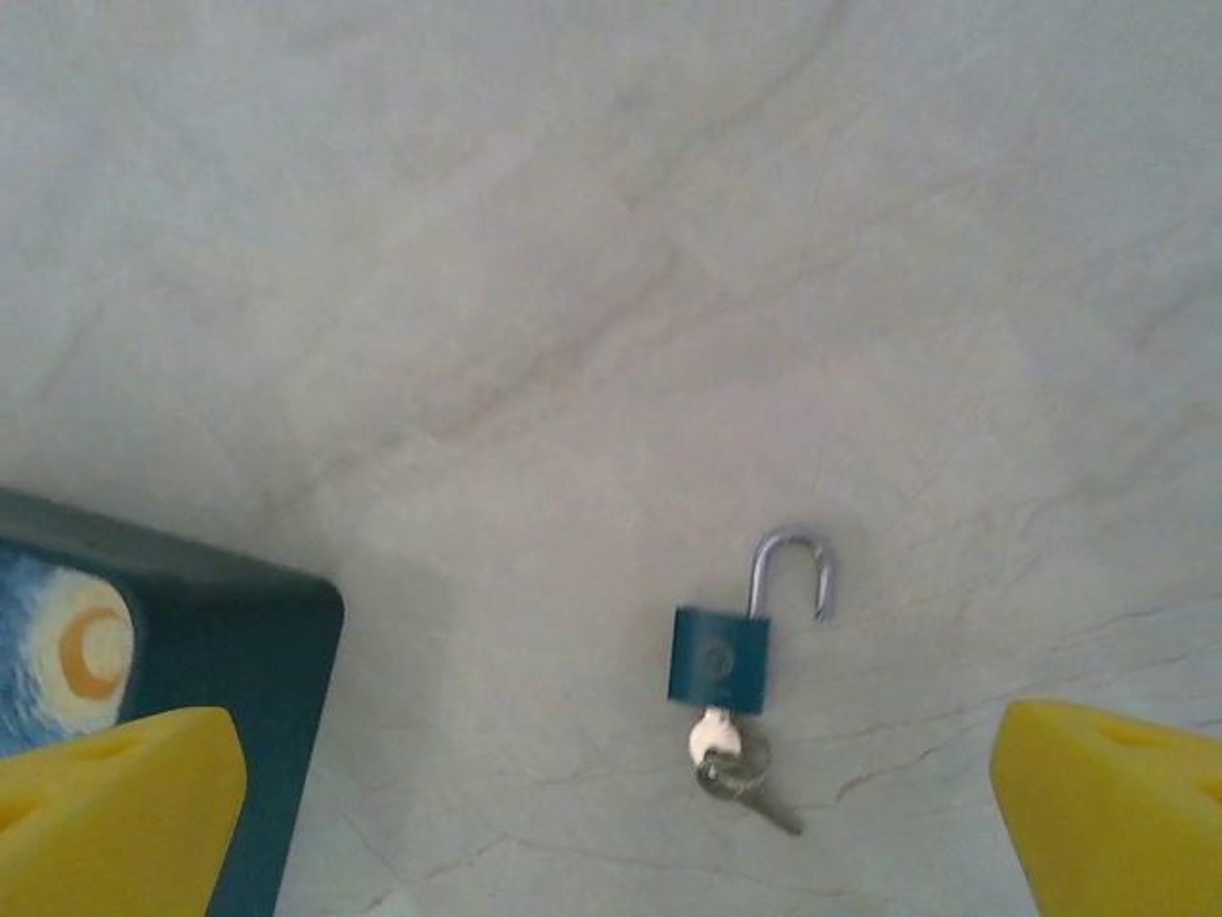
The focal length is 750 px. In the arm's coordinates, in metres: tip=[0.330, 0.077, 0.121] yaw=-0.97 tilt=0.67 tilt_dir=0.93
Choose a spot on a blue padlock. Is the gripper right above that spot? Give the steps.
Blue padlock: at (718, 650)
Where the gripper would land: (715, 663)
Error right in the picture: about 0.001 m
Error up in the picture: about 0.004 m
Picture right, in the arm's axes = (cos(yaw), sin(yaw)) = (cos(-0.97), sin(-0.97)) = (0.565, -0.825)
Picture up, in the arm's axes = (-sin(yaw), cos(yaw)) = (0.825, 0.565)
Move = error right * picture right + error up * picture up = 0.001 * (0.565, -0.825) + 0.004 * (0.825, 0.565) = (0.004, 0.001) m
Target = tip + move = (0.330, 0.077) + (0.004, 0.001) = (0.334, 0.078) m
Distance to move = sqrt(0.004^2 + 0.001^2) = 0.004 m
Lined up (within 0.02 m)? 0.004 < 0.02, so yes
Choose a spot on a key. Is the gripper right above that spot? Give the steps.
Key: at (722, 778)
Where the gripper would land: (715, 663)
Error right in the picture: about 0.000 m
Error up in the picture: about -0.029 m
Picture right, in the arm's axes = (cos(yaw), sin(yaw)) = (cos(-0.97), sin(-0.97)) = (0.565, -0.825)
Picture up, in the arm's axes = (-sin(yaw), cos(yaw)) = (0.825, 0.565)
Move = error right * picture right + error up * picture up = 0.000 * (0.565, -0.825) + (-0.029) * (0.825, 0.565) = (-0.024, -0.016) m
Target = tip + move = (0.330, 0.077) + (-0.024, -0.016) = (0.306, 0.061) m
Distance to move = sqrt((-0.024)^2 + (-0.016)^2) = 0.029 m
Lined up (within 0.02 m)? 0.029 >= 0.02, so no
